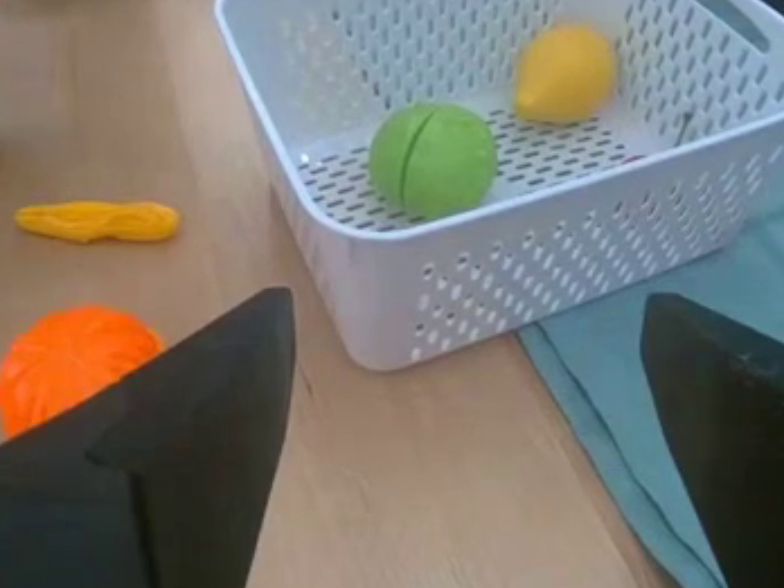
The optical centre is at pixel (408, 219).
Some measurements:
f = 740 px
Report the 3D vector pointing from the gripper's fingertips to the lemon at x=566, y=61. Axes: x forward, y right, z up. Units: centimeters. (22.5, 6.3, 8.5)
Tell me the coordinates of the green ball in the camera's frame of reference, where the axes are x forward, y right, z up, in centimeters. (28.8, 1.2, 2.3)
